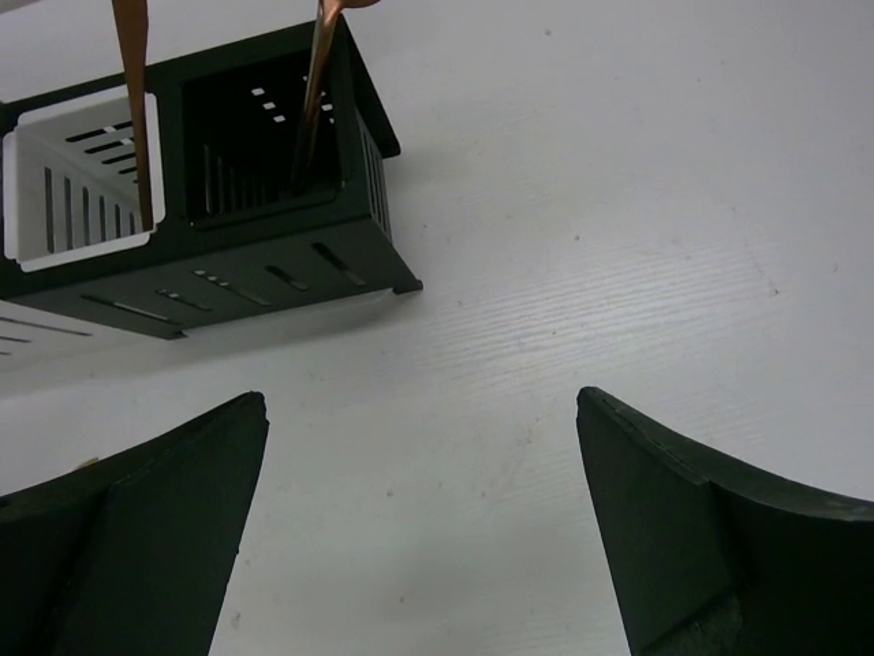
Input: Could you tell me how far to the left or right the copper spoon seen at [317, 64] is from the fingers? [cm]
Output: The side offset from the fingertips to the copper spoon seen at [317, 64] works out to 5.0 cm left.
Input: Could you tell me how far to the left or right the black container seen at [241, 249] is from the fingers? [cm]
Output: The side offset from the fingertips to the black container seen at [241, 249] works out to 8.4 cm left.
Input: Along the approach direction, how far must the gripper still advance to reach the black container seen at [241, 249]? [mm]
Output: In the gripper's forward direction, the gap from the tips to the black container seen at [241, 249] measures 105 mm.
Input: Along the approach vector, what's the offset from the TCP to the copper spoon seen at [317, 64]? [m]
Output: Moving straight along its axis, the tool tip reaches the level of the copper spoon seen at [317, 64] after 0.173 m.
